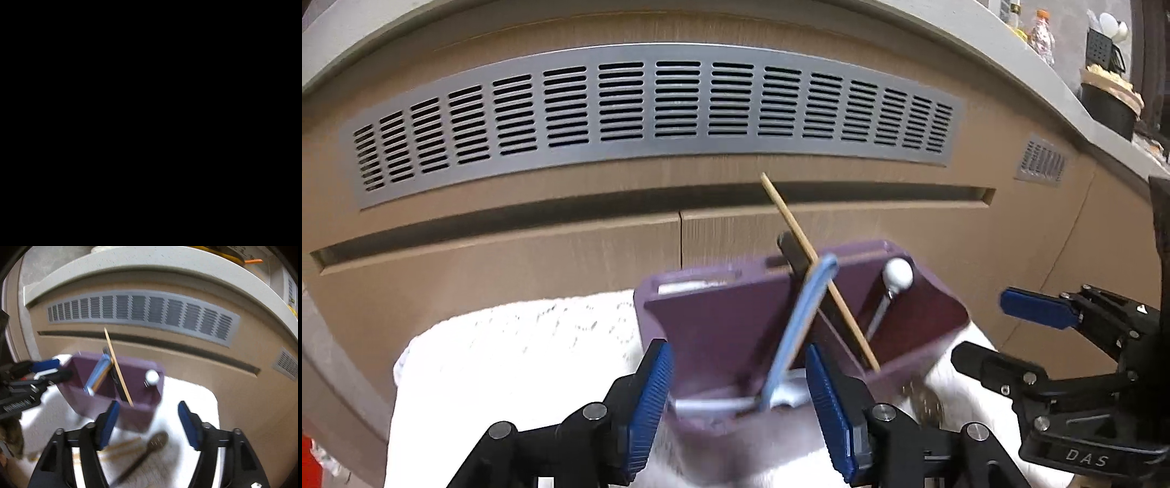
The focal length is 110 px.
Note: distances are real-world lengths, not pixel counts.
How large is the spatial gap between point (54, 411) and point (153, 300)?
337 mm

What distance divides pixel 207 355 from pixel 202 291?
152 millimetres

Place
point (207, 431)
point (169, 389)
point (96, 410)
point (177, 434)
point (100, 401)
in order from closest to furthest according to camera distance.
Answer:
1. point (207, 431)
2. point (100, 401)
3. point (96, 410)
4. point (177, 434)
5. point (169, 389)

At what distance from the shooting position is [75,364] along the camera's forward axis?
205mm

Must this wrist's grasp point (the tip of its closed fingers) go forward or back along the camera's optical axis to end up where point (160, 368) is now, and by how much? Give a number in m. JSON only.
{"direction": "forward", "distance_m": 0.055}

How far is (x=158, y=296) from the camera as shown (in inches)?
7.72

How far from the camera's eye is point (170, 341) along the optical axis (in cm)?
26.0

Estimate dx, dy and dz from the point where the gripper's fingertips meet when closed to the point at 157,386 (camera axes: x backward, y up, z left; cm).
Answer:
(-2.4, 1.7, -1.2)

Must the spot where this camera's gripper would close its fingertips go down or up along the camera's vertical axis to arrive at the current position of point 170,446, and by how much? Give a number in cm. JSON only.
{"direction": "down", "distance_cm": 10.0}

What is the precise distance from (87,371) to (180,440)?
231mm

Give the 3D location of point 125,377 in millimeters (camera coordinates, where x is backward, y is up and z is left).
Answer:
(-207, -10, 42)

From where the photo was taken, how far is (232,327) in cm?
18.9

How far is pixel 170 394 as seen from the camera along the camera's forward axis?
0.270m

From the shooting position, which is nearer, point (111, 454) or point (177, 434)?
point (111, 454)

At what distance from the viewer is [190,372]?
0.287m

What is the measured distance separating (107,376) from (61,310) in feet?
0.972

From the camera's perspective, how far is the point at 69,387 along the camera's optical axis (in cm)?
14.1

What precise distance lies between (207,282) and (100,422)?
27.5cm

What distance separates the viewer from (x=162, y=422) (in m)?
0.216

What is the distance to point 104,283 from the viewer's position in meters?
0.191

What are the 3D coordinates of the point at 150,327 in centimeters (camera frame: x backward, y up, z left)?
(-24.2, 10.1, -0.4)

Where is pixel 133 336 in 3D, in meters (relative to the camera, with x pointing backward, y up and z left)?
(-0.272, 0.087, 0.036)

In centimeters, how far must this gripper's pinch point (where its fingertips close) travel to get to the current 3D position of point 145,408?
0.8

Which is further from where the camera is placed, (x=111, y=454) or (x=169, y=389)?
(x=169, y=389)

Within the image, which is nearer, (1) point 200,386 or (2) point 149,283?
(2) point 149,283

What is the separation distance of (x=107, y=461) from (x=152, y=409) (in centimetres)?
13.2

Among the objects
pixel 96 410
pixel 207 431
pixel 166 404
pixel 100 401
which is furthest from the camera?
pixel 166 404
